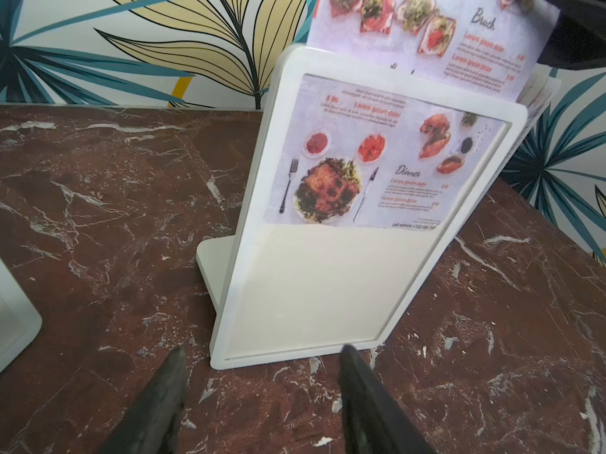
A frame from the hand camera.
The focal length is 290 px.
- Sweeping your gaze up the frame from its lower edge, which would you notice first, the top red menu at 418,9 or the white dim sum menu at 380,155?
- The white dim sum menu.
- From the camera's view, which side of the gripper is the top red menu at 418,9 not on, right or left?
- Left.
